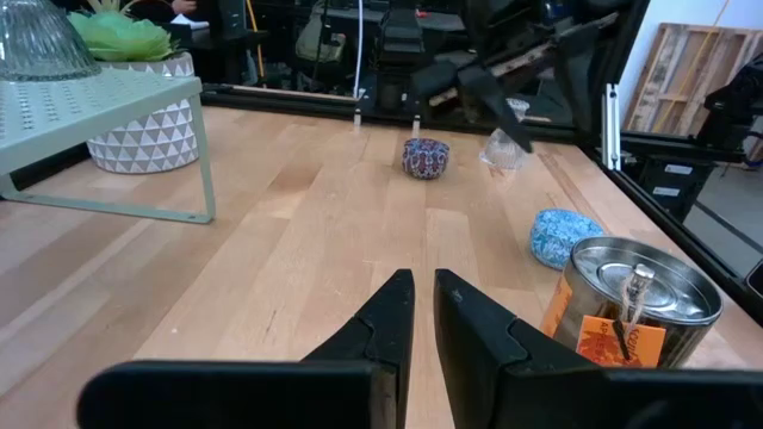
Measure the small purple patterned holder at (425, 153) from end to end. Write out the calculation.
True size ~ 5.7 cm
Opposite edges: (403, 154), (446, 162)
Size in pixels = sqrt((446 - 403)**2 + (162 - 154)**2) = 44 px
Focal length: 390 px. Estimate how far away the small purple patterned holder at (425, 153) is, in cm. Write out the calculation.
Distance from the camera = focal length * true size / size in pixels = 390 * 5.7 / 44 = 50.5 cm
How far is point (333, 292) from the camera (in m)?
0.319
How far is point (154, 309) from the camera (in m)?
0.287
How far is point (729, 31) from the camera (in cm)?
316.9
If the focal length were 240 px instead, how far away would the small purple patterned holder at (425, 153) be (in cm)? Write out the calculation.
Distance from the camera = focal length * true size / size in pixels = 240 * 5.7 / 44 = 31.1 cm
